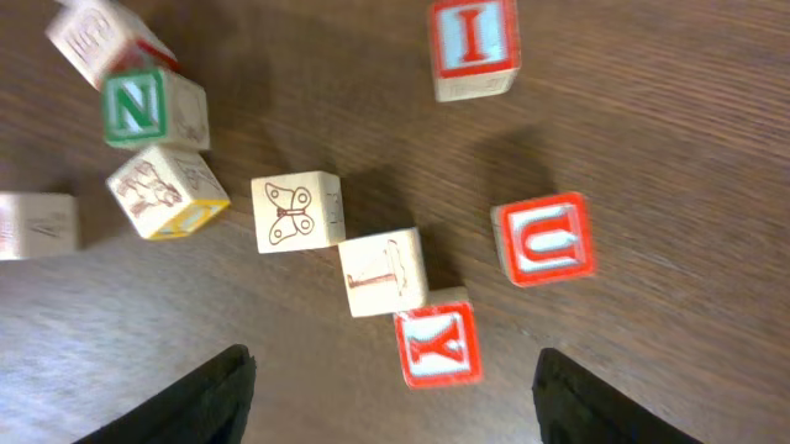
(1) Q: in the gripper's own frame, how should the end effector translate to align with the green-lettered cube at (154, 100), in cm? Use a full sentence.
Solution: The gripper is lined up with the green-lettered cube at (154, 100) once it moves 10.1 centimetres to the left and 4.8 centimetres up.
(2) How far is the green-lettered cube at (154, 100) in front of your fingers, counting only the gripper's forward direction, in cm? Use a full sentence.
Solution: Depth-wise, along the approach, the green-lettered cube at (154, 100) lies in front of the fingers by 10.1 centimetres.
